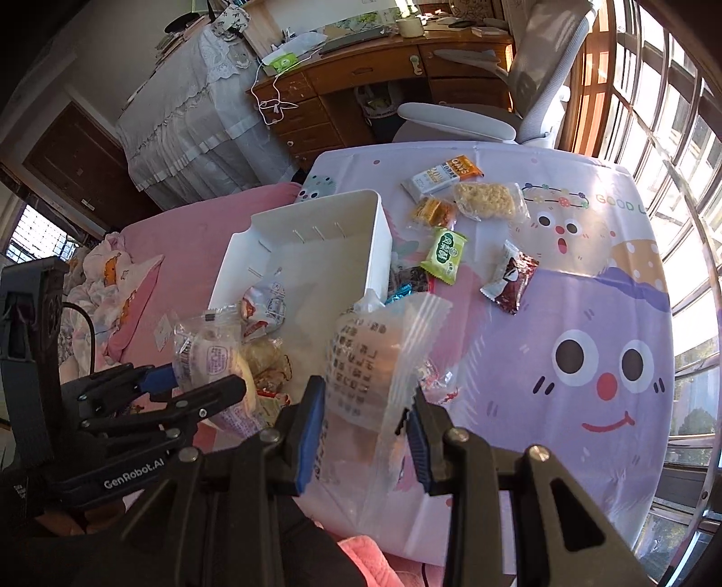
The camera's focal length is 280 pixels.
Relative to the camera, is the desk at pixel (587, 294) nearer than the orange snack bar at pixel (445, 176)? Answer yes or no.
yes
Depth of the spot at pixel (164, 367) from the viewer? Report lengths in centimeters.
16
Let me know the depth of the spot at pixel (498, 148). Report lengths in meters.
0.39
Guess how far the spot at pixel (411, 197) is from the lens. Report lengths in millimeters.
411
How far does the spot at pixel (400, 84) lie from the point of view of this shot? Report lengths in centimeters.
108
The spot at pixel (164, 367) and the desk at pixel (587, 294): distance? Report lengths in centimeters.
45
